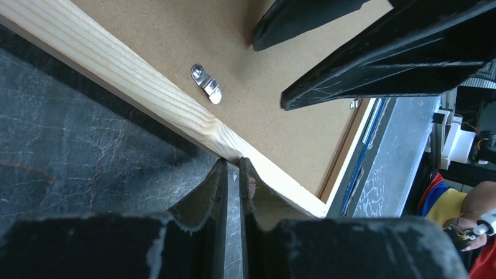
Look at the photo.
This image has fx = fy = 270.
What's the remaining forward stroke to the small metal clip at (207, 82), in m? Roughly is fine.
about 0.02 metres
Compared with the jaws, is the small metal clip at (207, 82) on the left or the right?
left
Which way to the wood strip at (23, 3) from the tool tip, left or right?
left
